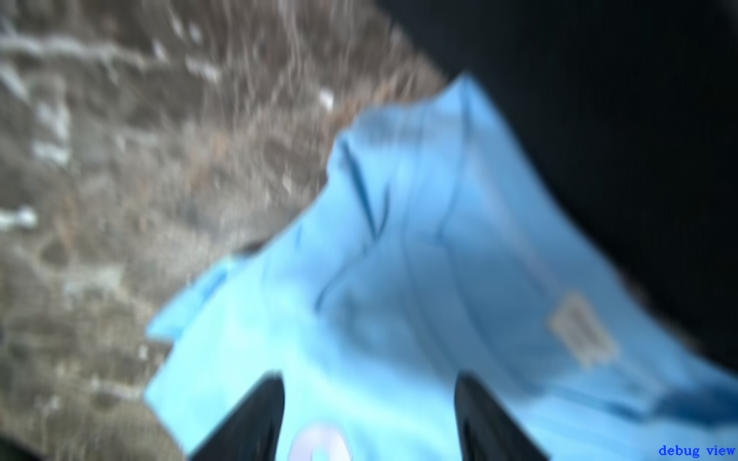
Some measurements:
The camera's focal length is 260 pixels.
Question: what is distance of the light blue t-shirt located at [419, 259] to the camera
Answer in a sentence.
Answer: It's 4.9 in away.

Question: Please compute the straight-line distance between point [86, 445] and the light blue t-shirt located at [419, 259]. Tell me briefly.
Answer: Just about 10.0 in.

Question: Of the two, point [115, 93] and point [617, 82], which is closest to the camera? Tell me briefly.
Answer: point [617, 82]

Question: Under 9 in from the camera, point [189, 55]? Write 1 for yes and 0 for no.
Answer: 1

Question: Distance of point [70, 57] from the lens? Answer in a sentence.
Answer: The camera is 5.0 in from point [70, 57].

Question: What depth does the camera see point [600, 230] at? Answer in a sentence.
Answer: The camera is 4.5 in from point [600, 230].

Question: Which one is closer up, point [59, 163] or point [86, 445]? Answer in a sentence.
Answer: Point [59, 163] is closer to the camera.

